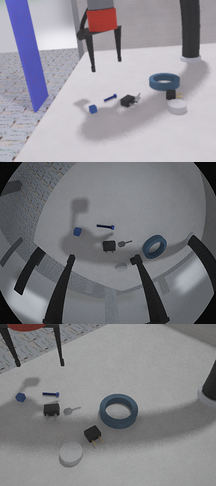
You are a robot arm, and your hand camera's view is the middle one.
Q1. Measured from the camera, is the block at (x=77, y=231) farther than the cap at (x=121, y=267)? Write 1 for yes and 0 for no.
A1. 0

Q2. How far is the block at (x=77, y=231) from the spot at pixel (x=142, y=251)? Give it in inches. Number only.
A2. 9.9

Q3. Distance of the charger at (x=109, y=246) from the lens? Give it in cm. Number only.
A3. 22.3

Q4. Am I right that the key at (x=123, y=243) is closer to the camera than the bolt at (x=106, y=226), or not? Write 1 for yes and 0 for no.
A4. 0

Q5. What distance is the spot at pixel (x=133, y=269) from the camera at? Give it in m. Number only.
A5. 0.354

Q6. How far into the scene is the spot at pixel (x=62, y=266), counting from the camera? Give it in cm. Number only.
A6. 187.0

